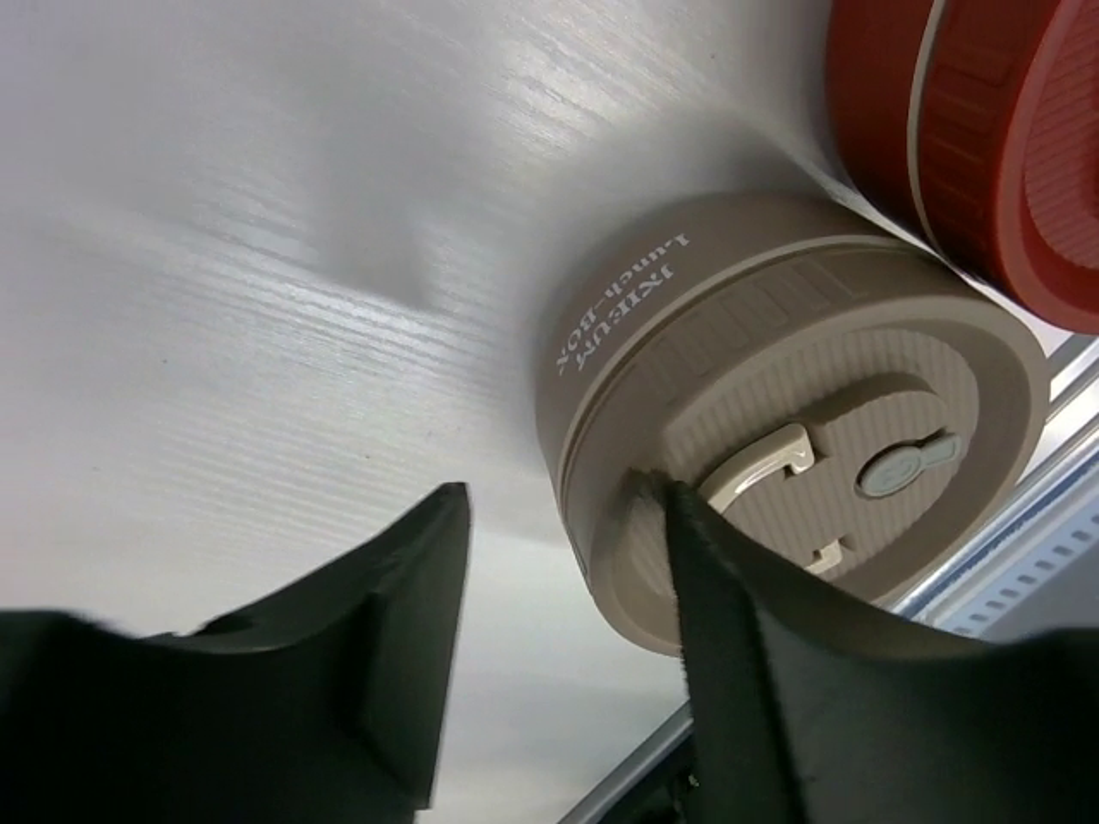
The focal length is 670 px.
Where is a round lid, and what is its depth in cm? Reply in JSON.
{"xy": [768, 352], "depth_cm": 12.9}
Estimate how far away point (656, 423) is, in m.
0.136
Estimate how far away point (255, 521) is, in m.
0.199
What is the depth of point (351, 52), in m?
0.132
